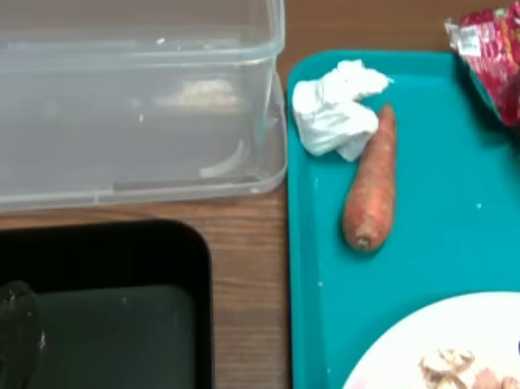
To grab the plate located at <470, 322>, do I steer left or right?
Right
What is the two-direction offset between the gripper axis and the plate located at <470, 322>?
Right: 8.8 cm and down: 11.1 cm
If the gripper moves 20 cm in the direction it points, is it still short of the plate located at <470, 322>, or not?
No
